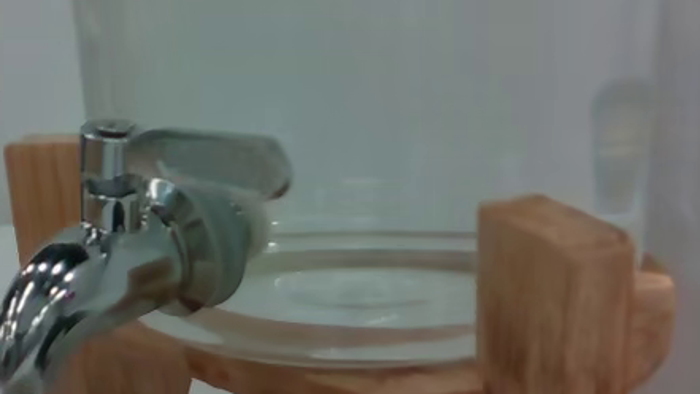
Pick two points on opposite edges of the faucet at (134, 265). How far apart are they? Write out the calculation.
Actual size ~ 4.1 cm
Endpoints: (61, 232), (219, 304)
Size in pixels = sqrt((219 - 61)**2 + (304 - 232)**2) = 174 px
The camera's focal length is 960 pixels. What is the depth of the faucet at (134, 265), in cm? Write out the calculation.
Depth = focal length * actual size / size in pixels = 960 * 4.1 / 174 = 22.6 cm
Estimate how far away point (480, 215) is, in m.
0.201
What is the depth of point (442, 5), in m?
0.201
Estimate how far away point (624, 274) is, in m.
0.177
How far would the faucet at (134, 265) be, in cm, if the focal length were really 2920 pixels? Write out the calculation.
Depth = focal length * actual size / size in pixels = 2920 * 4.1 / 174 = 68.8 cm
